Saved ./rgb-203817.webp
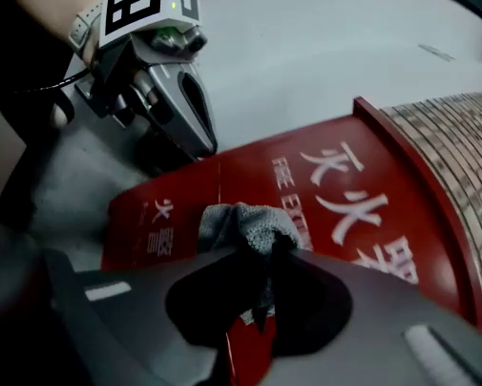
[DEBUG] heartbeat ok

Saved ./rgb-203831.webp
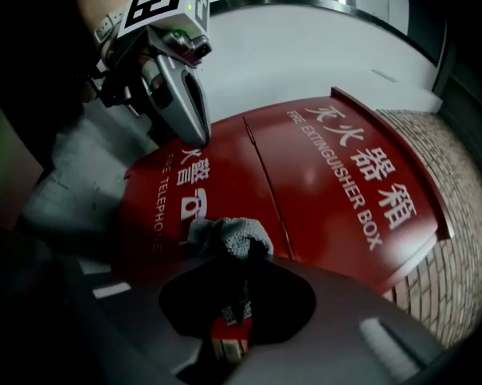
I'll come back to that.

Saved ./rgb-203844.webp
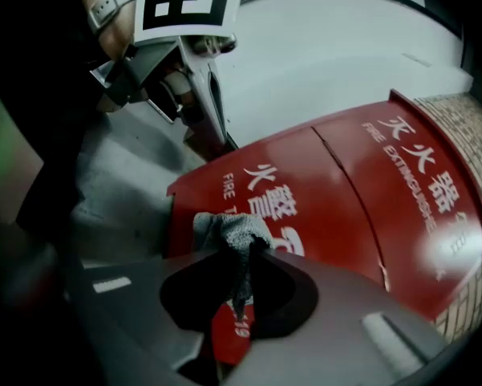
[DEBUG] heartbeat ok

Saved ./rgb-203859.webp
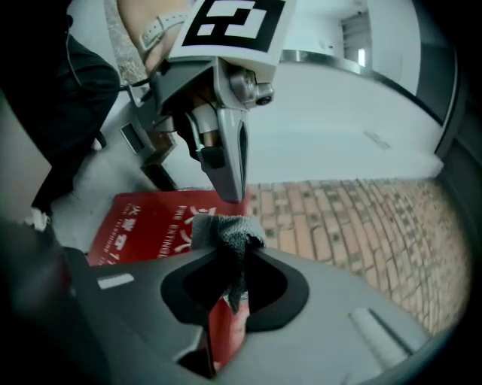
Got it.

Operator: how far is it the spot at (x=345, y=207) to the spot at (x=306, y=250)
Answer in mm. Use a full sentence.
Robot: The Euclidean distance from the spot at (x=345, y=207) to the spot at (x=306, y=250) measures 263 mm.
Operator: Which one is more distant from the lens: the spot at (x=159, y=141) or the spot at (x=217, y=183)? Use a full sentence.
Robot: For the spot at (x=159, y=141) versus the spot at (x=217, y=183), the deeper object is the spot at (x=159, y=141).
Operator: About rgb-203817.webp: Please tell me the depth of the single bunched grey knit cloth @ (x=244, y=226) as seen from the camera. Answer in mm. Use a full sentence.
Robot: By my estimate, the single bunched grey knit cloth @ (x=244, y=226) is 110 mm from the camera.
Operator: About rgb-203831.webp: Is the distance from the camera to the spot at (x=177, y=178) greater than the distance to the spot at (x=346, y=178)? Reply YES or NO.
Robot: YES
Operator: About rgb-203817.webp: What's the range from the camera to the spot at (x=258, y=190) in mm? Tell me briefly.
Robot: The depth of the spot at (x=258, y=190) is 167 mm.
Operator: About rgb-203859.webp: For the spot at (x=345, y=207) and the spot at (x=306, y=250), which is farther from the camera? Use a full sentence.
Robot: Comparing how far the spot at (x=345, y=207) and the spot at (x=306, y=250) are from the camera, the farther is the spot at (x=345, y=207).
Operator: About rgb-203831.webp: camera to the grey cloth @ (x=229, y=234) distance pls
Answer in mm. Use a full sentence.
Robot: The estimated depth of the grey cloth @ (x=229, y=234) from the camera is 99 mm.
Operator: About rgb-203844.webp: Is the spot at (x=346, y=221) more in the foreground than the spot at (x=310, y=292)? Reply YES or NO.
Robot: NO
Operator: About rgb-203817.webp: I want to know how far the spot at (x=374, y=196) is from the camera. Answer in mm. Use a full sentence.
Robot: Along the camera's viewing axis, the spot at (x=374, y=196) is 105 mm out.
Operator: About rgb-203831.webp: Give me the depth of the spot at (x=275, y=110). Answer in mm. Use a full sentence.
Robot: Along the camera's viewing axis, the spot at (x=275, y=110) is 198 mm out.
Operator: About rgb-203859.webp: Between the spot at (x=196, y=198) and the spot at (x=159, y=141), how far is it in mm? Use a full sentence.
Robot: The distance from the spot at (x=159, y=141) to the spot at (x=196, y=198) is 565 mm.
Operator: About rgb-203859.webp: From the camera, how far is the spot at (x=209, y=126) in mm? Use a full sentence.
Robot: In camera coordinates, the spot at (x=209, y=126) has a depth of 73 mm.
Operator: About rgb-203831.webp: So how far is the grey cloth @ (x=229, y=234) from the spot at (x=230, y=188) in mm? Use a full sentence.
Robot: distance from the grey cloth @ (x=229, y=234) to the spot at (x=230, y=188) is roughly 61 mm
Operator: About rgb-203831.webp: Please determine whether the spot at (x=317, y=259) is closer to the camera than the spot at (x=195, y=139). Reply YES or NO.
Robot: YES
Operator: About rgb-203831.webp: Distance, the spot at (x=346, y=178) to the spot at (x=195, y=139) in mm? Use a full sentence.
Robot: A straight line from the spot at (x=346, y=178) to the spot at (x=195, y=139) would be 173 mm long.
